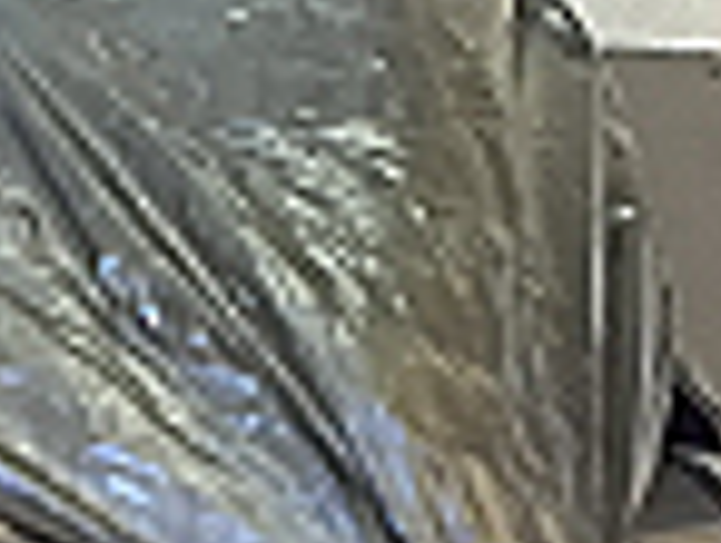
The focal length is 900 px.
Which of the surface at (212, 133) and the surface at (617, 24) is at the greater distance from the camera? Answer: The surface at (617, 24).
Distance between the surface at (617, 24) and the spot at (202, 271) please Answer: ~89.5 centimeters.
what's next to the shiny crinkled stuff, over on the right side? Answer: a plain grey-brown surface is to the right of the shiny crinkled stuff.
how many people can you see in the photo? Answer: none
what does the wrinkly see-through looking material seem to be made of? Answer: thin plastic film
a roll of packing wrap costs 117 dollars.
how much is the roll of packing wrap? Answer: 117 dollars
